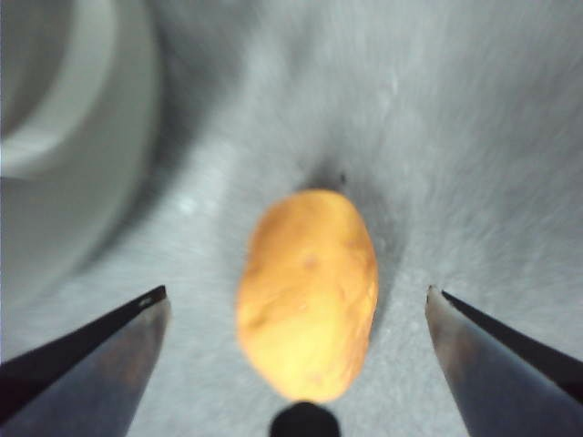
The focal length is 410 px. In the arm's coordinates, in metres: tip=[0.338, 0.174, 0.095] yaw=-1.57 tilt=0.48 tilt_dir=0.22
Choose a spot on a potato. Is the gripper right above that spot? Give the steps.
Potato: at (306, 296)
Spot straight below the gripper: (307, 288)
Error right in the picture ≈ -0.001 m
Error up in the picture ≈ -0.003 m
Picture right, in the arm's axes = (cos(yaw), sin(yaw)) = (cos(-1.57), sin(-1.57)) = (0.001, -1.000)
Picture up, in the arm's axes = (-sin(yaw), cos(yaw)) = (1.000, 0.001)
Move = error right * picture right + error up * picture up = -0.001 * (0.001, -1.000) + (-0.003) * (1.000, 0.001) = (-0.003, 0.001) m
Goal = tip + move = (0.338, 0.174) + (-0.003, 0.001) = (0.335, 0.175) m
Length of the move = sqrt((-0.003)^2 + 0.001^2) = 0.003 m
Lined up (within 0.02 m)? 0.003 < 0.02, so yes
